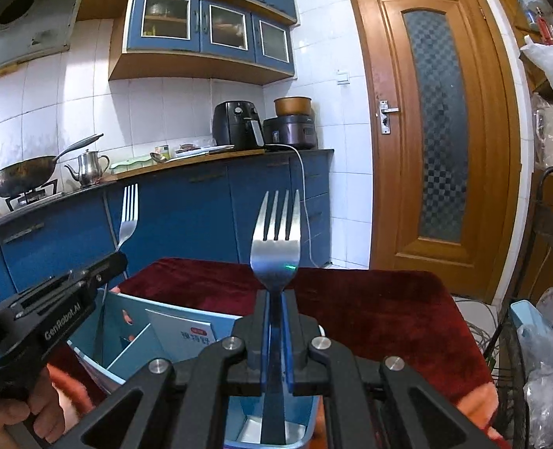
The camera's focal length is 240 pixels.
The camera's distance to the surface at (x=85, y=181) is greater than its distance to the surface at (x=259, y=258) by 66.3 centimeters.
In terms of distance to the camera, between the surface at (x=298, y=157) and the surface at (x=373, y=299) the larger belongs to the surface at (x=298, y=157).
Along the camera's viewing axis, the surface at (x=333, y=184) is 147.4 centimeters out.
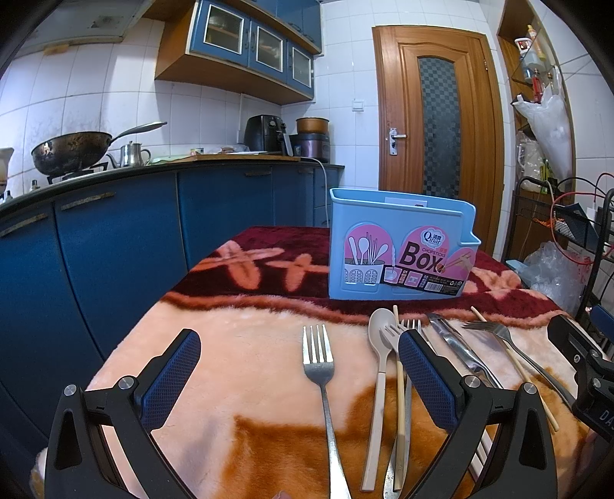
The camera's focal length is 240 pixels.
The camera's distance to the surface at (x=465, y=193) is greater than its distance to the surface at (x=177, y=348) by 109.1 centimeters.
In terms of distance to the camera, between the surface at (x=492, y=317) and the surface at (x=268, y=194) the larger belongs to the surface at (x=268, y=194).
Along the camera's viewing axis, the surface at (x=131, y=205) is 49.0 centimeters out.
